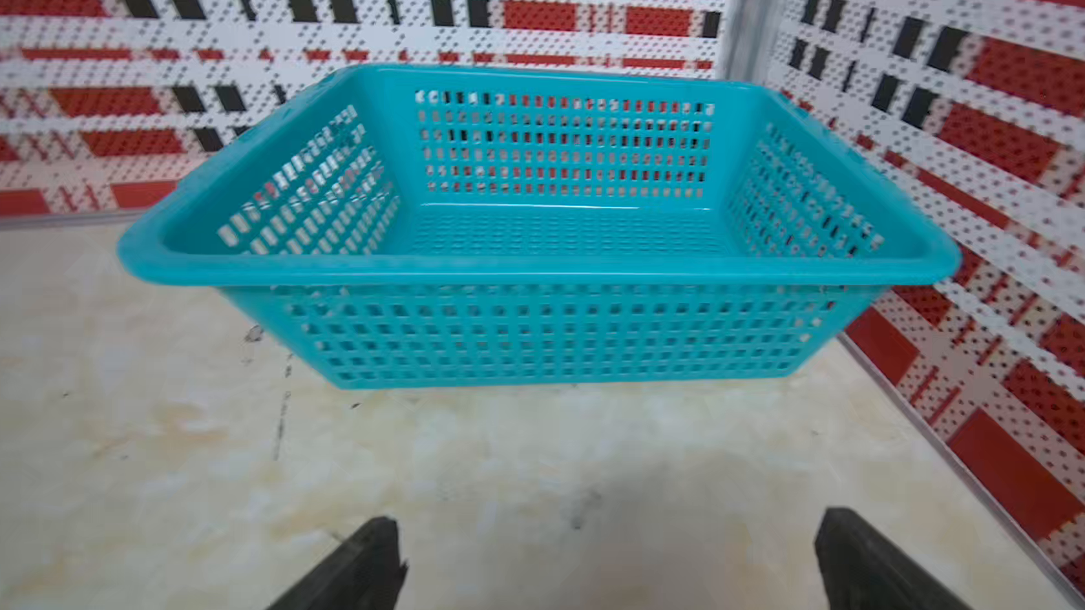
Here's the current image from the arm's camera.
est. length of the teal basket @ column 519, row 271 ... 35.3 centimetres
